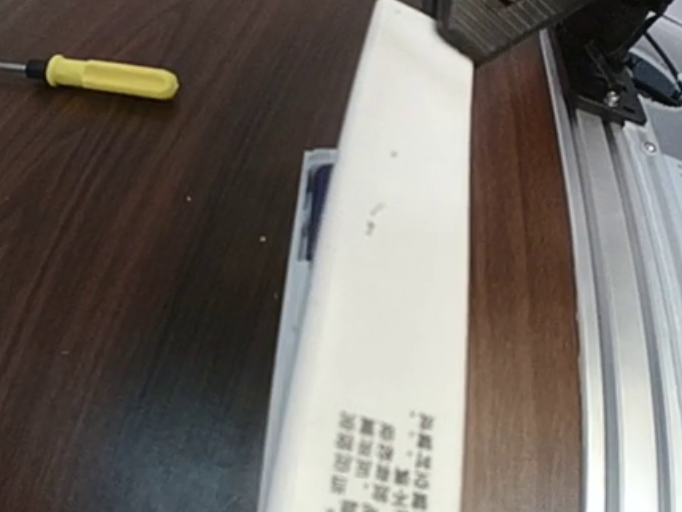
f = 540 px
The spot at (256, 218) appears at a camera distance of twenty-four centimetres.
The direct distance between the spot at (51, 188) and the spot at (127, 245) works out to six centimetres.
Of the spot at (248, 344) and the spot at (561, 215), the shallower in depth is the spot at (248, 344).
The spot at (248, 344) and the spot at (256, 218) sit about six centimetres from each other.
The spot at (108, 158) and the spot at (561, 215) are twenty-four centimetres apart.
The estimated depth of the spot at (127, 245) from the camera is twenty-two centimetres.
